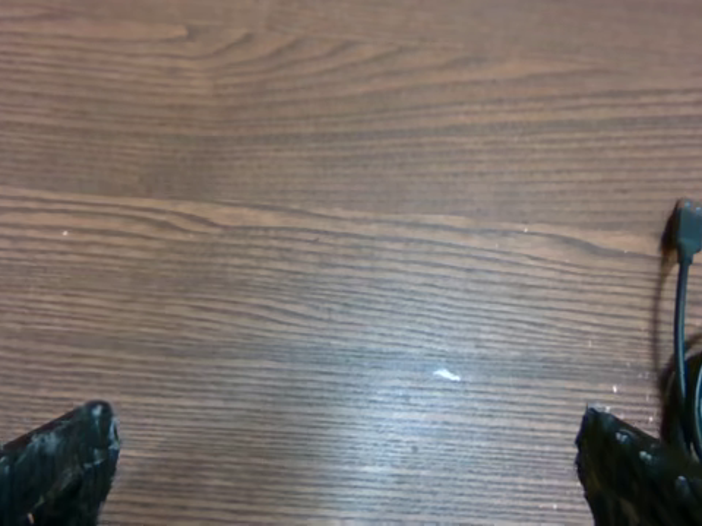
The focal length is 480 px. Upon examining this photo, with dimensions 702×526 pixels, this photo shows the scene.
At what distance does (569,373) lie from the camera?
22.2 centimetres

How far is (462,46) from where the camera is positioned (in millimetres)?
301

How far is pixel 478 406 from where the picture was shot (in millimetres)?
213

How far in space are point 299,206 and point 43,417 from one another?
0.147m

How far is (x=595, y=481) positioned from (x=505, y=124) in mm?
230

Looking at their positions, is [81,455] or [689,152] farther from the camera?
[689,152]

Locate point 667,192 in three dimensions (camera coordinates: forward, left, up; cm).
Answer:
(26.8, -18.1, 4.1)

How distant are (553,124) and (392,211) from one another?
0.118 m

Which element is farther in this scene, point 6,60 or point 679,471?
point 6,60

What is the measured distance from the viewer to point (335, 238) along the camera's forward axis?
0.241 m

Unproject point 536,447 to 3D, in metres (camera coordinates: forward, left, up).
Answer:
(0.208, -0.082, -0.082)

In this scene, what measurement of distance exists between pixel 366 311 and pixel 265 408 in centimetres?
6.3

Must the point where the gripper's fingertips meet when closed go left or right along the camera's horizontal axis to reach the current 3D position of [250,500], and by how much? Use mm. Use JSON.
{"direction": "left", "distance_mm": 41}

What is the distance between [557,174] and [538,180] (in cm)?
1.3

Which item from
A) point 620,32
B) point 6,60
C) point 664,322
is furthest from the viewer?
point 620,32

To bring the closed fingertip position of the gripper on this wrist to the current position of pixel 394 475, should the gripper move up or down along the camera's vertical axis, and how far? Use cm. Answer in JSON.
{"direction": "down", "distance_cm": 5.6}

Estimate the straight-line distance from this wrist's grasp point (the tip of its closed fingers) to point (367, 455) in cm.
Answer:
11.7

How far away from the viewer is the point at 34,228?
231 mm

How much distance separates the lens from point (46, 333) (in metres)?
0.212

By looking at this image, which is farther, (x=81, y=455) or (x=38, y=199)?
(x=38, y=199)

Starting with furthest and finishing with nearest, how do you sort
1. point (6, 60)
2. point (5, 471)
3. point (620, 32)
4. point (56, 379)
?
1. point (620, 32)
2. point (6, 60)
3. point (56, 379)
4. point (5, 471)

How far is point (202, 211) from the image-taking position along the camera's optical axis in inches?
9.51

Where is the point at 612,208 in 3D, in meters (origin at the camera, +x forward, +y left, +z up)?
(0.261, -0.145, 0.030)

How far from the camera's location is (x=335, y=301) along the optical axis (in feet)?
0.747

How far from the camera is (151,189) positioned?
0.802 ft

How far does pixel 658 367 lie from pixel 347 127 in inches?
7.95

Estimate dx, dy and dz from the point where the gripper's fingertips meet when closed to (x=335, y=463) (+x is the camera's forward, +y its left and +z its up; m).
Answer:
(0.105, 0.006, -0.051)
